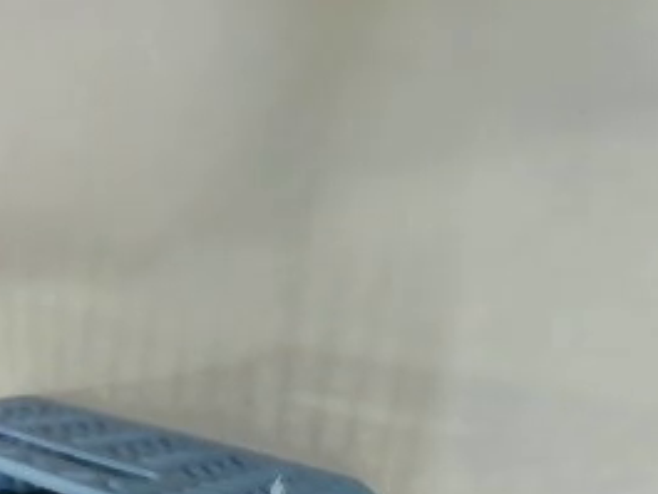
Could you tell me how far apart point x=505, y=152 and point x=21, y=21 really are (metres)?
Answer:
0.256
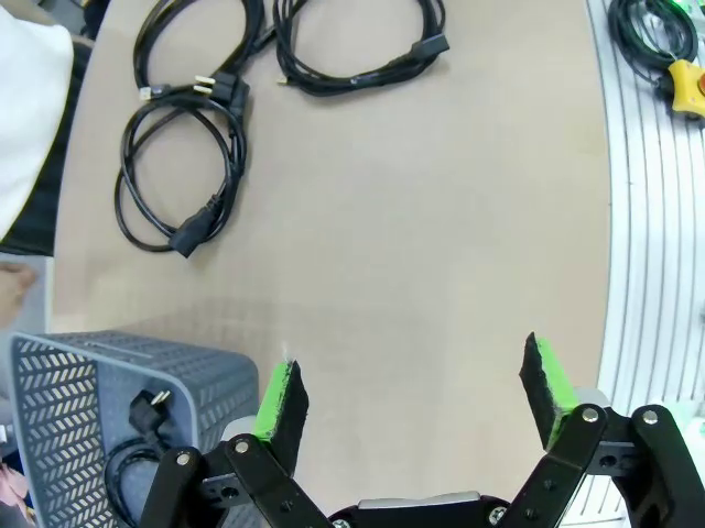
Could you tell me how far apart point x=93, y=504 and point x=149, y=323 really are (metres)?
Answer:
0.245
